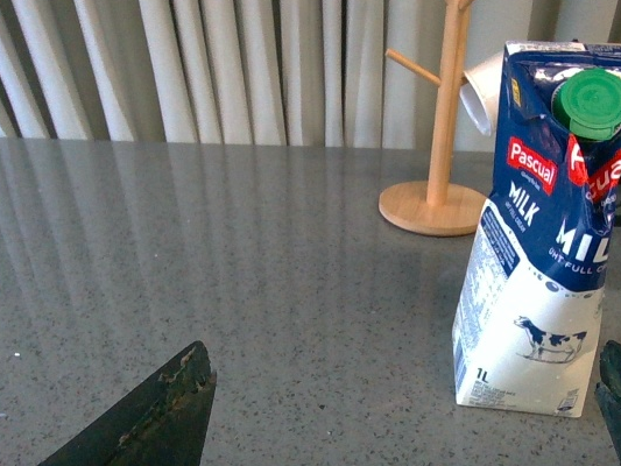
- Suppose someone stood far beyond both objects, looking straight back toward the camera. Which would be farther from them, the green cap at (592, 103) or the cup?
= the green cap
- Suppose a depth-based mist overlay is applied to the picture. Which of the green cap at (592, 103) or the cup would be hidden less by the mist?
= the green cap
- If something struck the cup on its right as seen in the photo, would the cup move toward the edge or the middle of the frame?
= the middle
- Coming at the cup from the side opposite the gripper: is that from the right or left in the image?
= right
